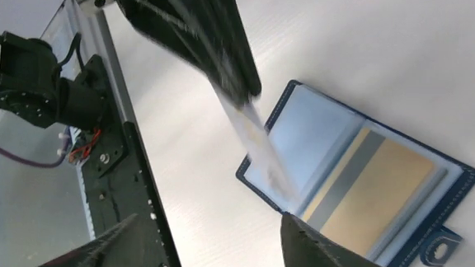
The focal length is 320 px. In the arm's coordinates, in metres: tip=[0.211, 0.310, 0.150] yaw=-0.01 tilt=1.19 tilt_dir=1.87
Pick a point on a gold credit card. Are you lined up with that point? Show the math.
Gold credit card: pixel (378, 175)
Going straight down, the gripper lands at: (320, 233)
Gap right in the image ≈ 0.049 m
Gap up in the image ≈ 0.039 m
Image right, in the arm's axes = (cos(yaw), sin(yaw)) = (cos(-0.01), sin(-0.01)) = (1.000, -0.010)
Image up, in the arm's axes = (-sin(yaw), cos(yaw)) = (0.010, 1.000)
Move = gap right × image right + gap up × image up = 0.049 × (1.000, -0.010) + 0.039 × (0.010, 1.000) = (0.049, 0.039) m
Goal = tip + move = (0.211, 0.310) + (0.049, 0.039) = (0.260, 0.349) m
Distance to move = √(0.049² + 0.039²) = 0.063 m
Lined up (within 0.02 m)? 0.063 ≥ 0.02, so no
